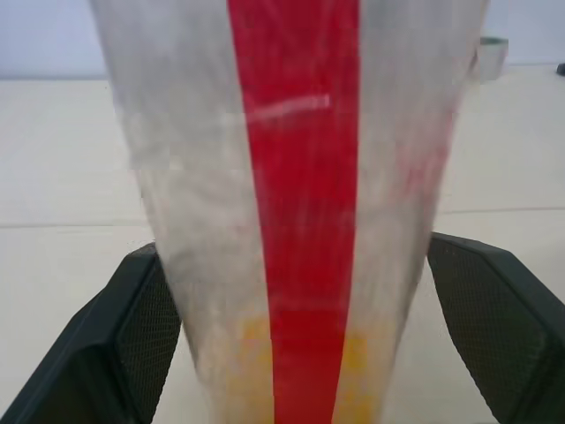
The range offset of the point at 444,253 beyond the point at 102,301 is 23 mm.
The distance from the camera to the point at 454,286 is 83 mm.
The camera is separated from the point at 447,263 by 86 mm.
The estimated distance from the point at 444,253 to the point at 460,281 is 9 mm.
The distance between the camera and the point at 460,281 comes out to 80 mm.
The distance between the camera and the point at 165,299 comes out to 75 mm.
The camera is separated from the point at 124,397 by 61 mm.
